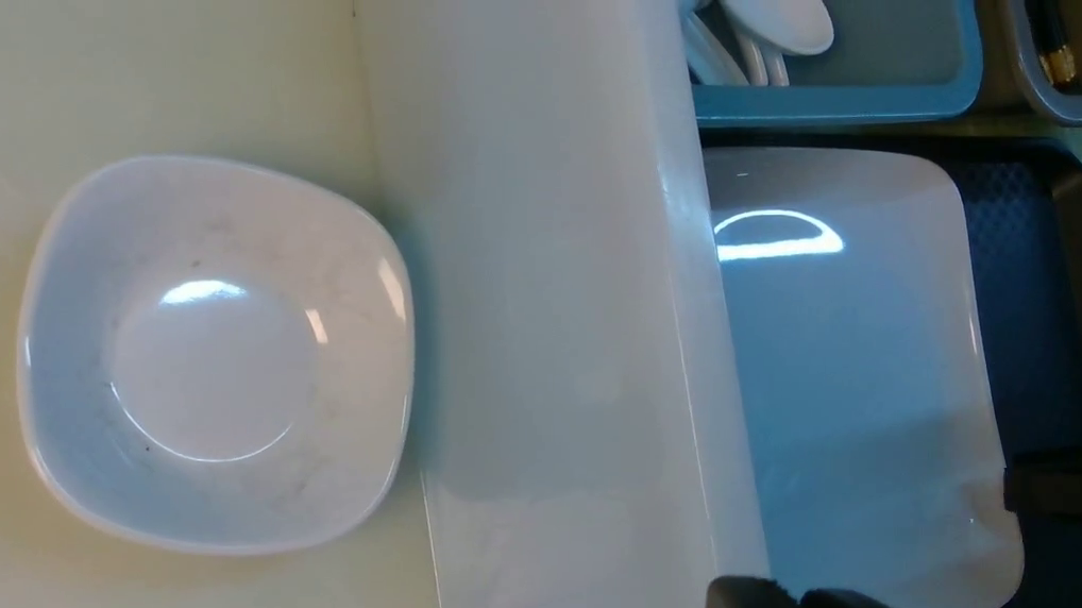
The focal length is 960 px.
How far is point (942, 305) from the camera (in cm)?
50.9
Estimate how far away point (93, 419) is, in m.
0.304
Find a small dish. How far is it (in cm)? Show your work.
Position in the image: (218, 320)
Endpoints: (19, 332), (412, 381)
Size in pixels = √((412 − 19)² + (381 − 332)²) = 396 px
Actual size ≈ 12.7 cm
Depth = focal length × actual size ÷ size in pixels = 960 × 12.7 ÷ 396 = 30.8 cm
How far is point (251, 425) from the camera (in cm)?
33.3
